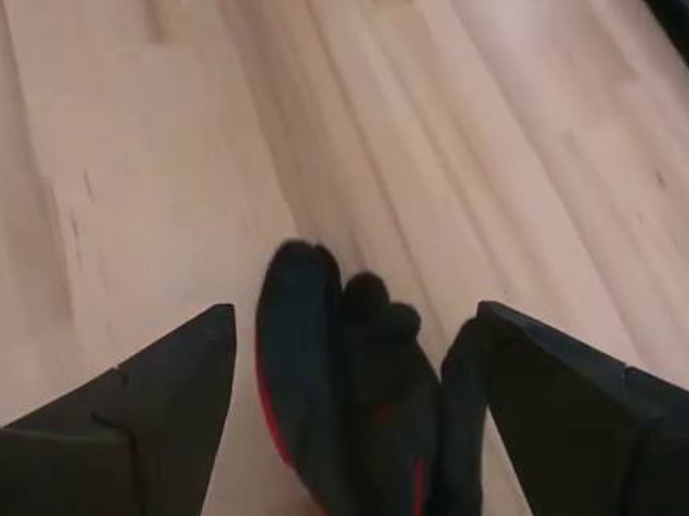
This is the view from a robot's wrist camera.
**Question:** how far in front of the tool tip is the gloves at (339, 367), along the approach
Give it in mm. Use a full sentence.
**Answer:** Projected onto the approach axis, the distance from the fingertips to the gloves at (339, 367) comes to 68 mm.

